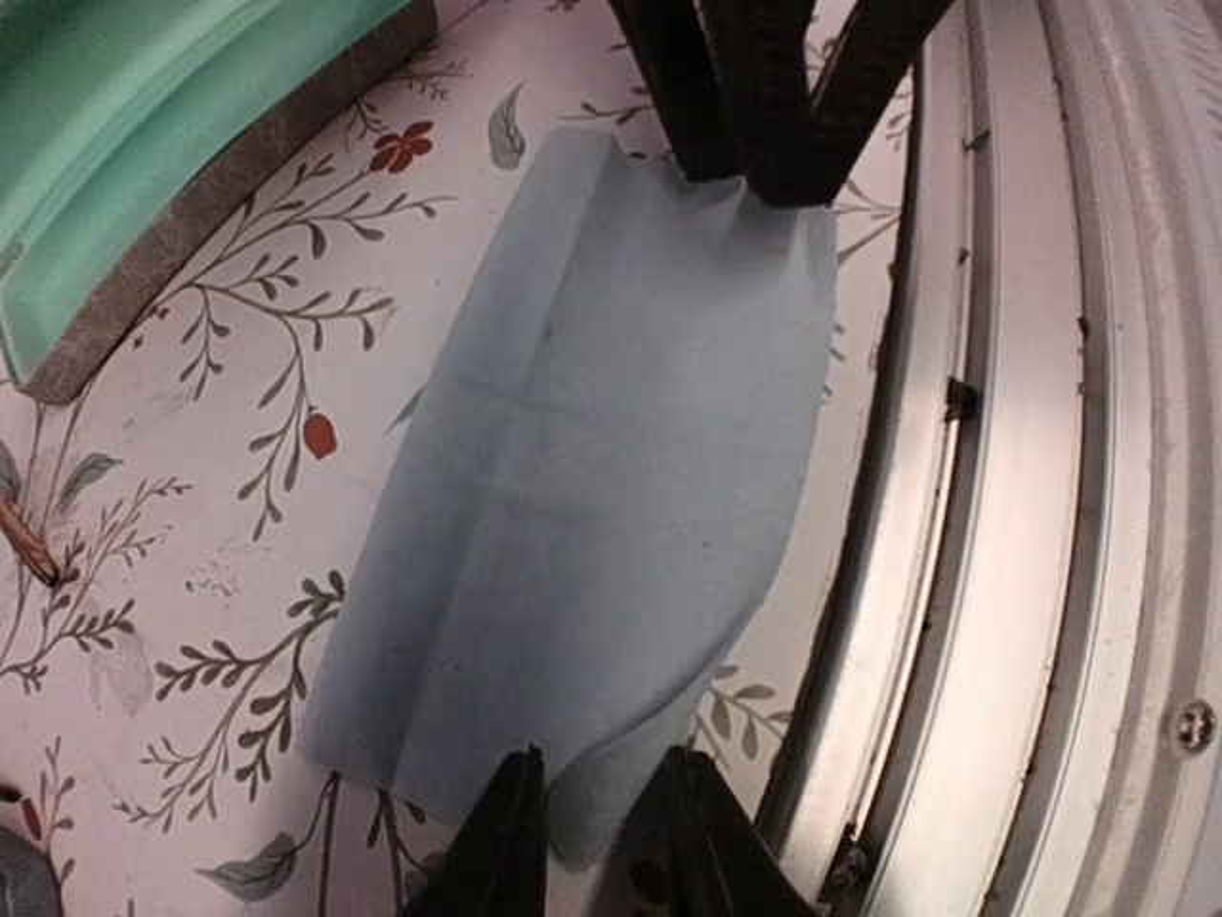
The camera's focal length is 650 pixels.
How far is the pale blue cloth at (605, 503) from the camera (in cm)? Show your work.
Actual size ~ 7.2 cm
Edge pixels: (409, 429), (775, 568)
Size in pixels = sqrt((775 - 409)**2 + (568 - 429)**2) = 392 px
Depth = focal length * actual size / size in pixels = 650 * 7.2 / 392 = 11.9 cm
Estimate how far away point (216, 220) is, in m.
0.145
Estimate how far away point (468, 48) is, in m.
0.159
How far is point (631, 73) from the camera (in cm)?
14.7
